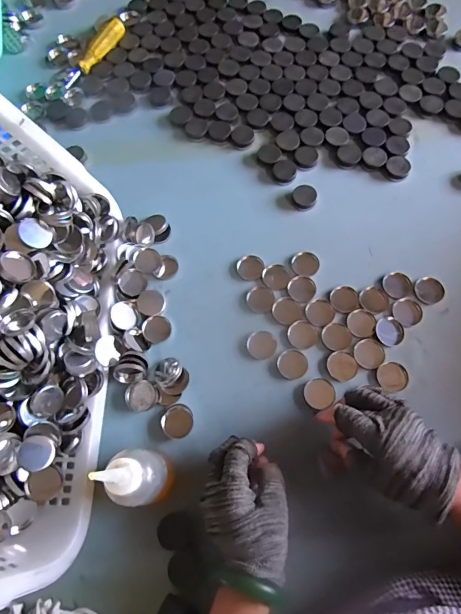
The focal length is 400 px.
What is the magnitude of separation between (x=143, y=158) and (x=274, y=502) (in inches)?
19.01

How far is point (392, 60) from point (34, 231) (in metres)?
0.581

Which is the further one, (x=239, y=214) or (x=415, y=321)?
(x=239, y=214)

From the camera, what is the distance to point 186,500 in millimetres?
423

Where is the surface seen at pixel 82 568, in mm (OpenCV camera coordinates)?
(-151, 267, 407)

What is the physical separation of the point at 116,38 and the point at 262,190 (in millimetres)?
365

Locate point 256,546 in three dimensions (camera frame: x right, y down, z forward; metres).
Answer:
(0.022, 0.206, 0.342)

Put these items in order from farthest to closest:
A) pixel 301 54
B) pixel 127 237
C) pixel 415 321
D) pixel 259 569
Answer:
pixel 301 54 > pixel 127 237 > pixel 415 321 > pixel 259 569

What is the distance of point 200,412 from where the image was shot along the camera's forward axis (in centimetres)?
45.6

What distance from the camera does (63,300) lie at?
44.8cm

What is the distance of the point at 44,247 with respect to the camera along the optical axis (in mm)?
441

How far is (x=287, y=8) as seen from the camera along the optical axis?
682 millimetres

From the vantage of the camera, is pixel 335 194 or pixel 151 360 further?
pixel 335 194

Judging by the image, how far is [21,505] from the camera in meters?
0.393

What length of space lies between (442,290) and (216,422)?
0.314 m

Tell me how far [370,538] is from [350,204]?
1.304 feet

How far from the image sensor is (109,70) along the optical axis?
633mm

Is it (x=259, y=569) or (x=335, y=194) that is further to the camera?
(x=335, y=194)

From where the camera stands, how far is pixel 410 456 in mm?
348

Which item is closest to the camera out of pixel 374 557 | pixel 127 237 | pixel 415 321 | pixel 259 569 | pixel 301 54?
pixel 259 569

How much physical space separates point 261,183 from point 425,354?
0.308 metres

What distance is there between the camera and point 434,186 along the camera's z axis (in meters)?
0.539

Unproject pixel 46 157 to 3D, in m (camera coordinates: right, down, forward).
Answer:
(-0.200, -0.162, 0.434)
